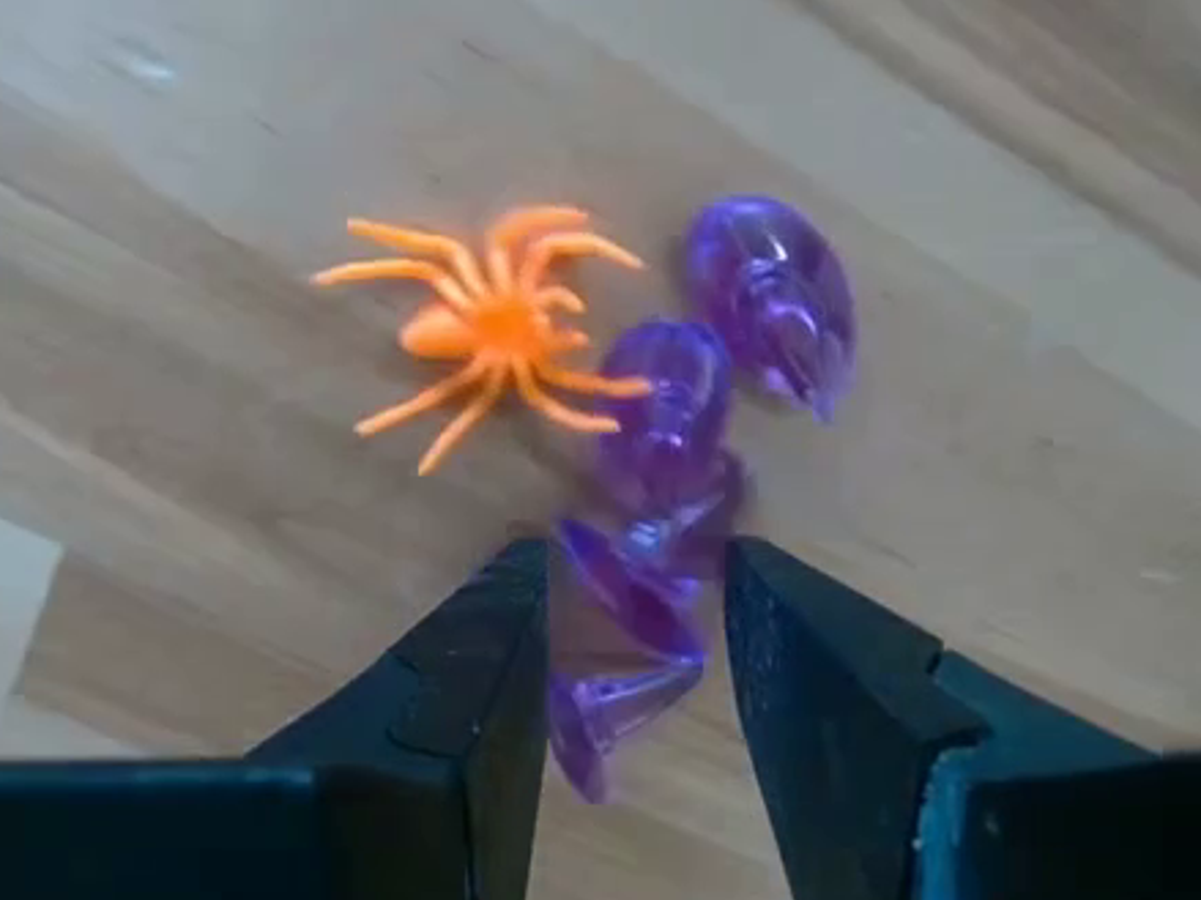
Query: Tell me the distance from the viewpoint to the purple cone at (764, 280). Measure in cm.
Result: 9.1 cm, roughly.
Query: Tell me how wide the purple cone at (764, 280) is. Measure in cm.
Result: 1.4 cm, roughly.
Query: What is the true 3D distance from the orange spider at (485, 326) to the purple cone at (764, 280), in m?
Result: My estimate is 0.029 m.
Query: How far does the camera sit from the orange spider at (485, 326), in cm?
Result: It's roughly 9.4 cm from the lens.
